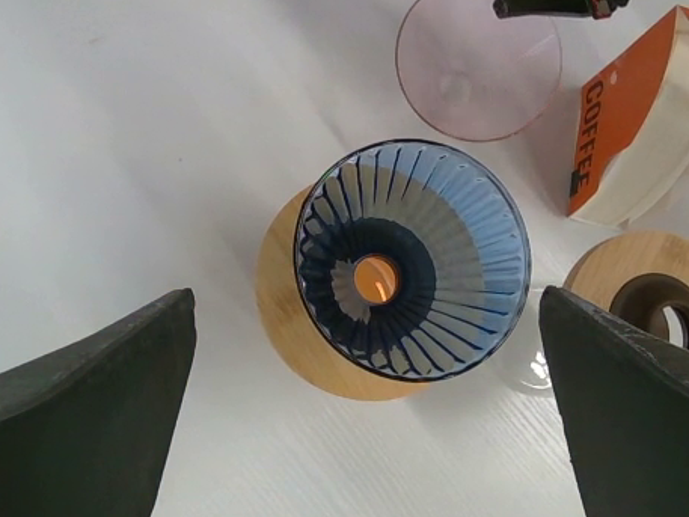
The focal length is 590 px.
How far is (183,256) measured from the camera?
17.06 inches

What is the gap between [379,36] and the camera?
489 millimetres

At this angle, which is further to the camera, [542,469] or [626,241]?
[542,469]

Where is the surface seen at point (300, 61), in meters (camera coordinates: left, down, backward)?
(0.035, -0.161, -0.474)

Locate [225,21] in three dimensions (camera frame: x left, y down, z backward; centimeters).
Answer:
(9.6, -19.0, -46.9)

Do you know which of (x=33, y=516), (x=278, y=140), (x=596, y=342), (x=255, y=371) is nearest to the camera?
(x=33, y=516)

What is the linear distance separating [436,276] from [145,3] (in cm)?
33.4

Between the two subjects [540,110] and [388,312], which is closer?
[388,312]

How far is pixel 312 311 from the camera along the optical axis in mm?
228

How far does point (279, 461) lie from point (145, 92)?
29.0cm

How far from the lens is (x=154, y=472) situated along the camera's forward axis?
125 mm

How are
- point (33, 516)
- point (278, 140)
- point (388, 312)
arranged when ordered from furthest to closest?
1. point (278, 140)
2. point (388, 312)
3. point (33, 516)

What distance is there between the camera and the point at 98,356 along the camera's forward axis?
0.103m

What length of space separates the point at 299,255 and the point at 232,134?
0.259 meters

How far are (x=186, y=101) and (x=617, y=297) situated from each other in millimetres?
336

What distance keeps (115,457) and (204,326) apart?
1.070 feet

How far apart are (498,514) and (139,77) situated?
1.397 ft

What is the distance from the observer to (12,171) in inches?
16.72

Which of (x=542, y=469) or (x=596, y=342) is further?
(x=542, y=469)

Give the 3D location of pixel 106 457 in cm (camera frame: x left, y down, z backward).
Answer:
(4.1, 3.4, -10.4)

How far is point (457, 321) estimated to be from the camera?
0.857ft

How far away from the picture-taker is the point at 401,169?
0.252m

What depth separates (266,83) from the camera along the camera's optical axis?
18.35 inches
